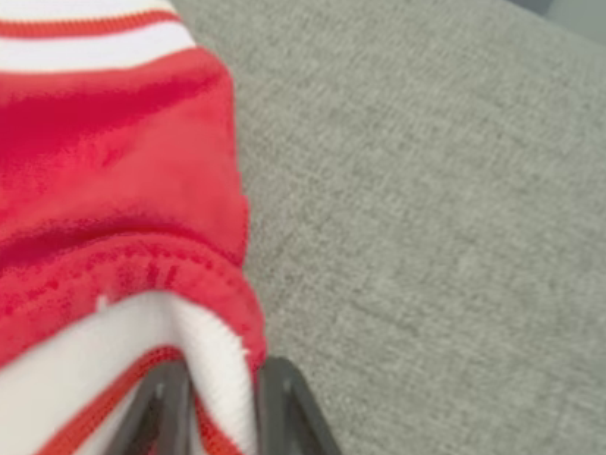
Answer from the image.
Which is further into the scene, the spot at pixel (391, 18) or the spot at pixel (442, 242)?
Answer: the spot at pixel (391, 18)
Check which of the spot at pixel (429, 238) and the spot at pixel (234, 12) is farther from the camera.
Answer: the spot at pixel (234, 12)
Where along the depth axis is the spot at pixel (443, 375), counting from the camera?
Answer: roughly 11.3 cm
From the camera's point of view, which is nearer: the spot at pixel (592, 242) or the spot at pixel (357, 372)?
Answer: the spot at pixel (357, 372)
